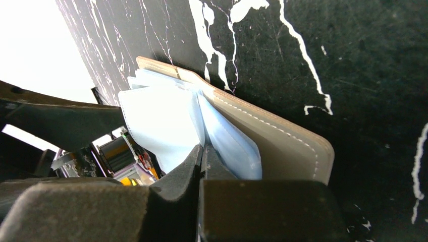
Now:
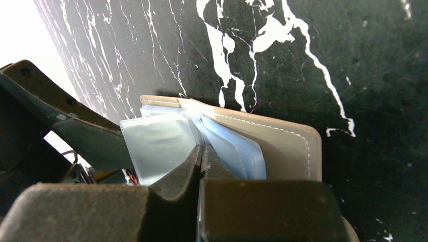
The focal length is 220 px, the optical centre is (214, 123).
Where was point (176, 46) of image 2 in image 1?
[164, 21]
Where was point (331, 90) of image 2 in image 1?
[307, 62]
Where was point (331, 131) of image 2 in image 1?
[309, 109]
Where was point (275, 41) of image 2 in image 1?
[251, 8]
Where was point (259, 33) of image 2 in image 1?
[235, 0]
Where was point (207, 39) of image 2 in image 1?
[189, 11]
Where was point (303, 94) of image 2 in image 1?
[280, 68]
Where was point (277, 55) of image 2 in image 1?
[253, 24]
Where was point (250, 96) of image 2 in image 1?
[231, 72]
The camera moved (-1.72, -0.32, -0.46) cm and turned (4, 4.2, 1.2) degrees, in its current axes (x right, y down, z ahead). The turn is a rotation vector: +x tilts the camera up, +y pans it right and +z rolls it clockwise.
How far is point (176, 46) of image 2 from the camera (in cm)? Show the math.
Same point in image 1: (164, 21)
Lens distortion: small
Without the rotation = (164, 21) rotated by (-4, -4.2, -1.2) degrees = (146, 39)
Shift in x = 146 - 176 = -30 px
Pixels from centre = 146 - 214 = -68 px
Depth = (focal length * move right - pixels from centre * move ahead) / shift = (220 * (-1.72) - (-68) * (-0.46)) / (-30) = (-378.4 - 31.28) / (-30) = -409.68 / (-30) = 13.7 cm
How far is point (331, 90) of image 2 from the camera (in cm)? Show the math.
Same point in image 1: (307, 62)
Lens distortion: small
Without the rotation = (307, 62) rotated by (-4, -4.2, -1.2) degrees = (286, 78)
Shift in x = 286 - 331 = -45 px
Pixels from centre = 286 - 214 = 72 px
Depth = (focal length * move right - pixels from centre * move ahead) / shift = (220 * (-1.72) - 72 * (-0.46)) / (-45) = (-378.4 - (-33.12)) / (-45) = -345.28 / (-45) = 7.7 cm
